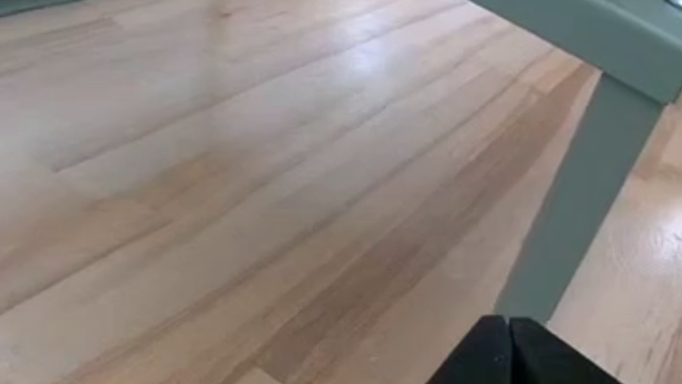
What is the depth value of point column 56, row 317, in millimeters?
220 mm

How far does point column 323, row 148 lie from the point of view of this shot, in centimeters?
32.8 cm

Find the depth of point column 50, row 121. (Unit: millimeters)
299 mm

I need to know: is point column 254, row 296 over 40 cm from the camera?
no

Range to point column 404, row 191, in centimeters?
31.4 cm

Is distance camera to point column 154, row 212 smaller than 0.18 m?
no

